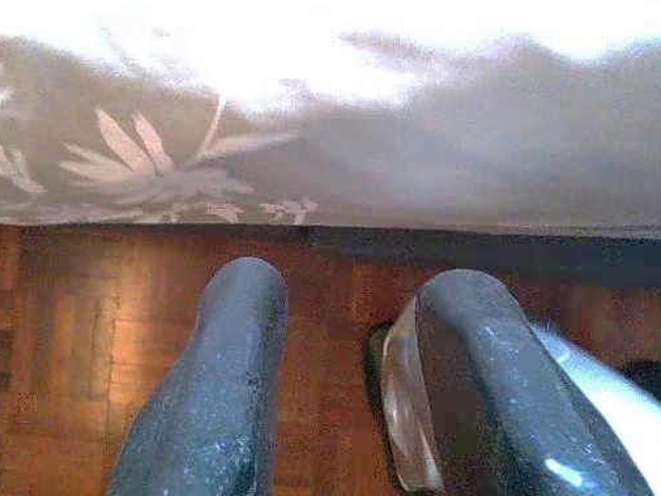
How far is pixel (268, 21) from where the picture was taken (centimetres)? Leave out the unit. 18.2
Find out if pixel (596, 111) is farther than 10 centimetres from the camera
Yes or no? yes
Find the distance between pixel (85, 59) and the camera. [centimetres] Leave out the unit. 18.7
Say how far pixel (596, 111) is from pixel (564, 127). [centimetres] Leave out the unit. 1.1
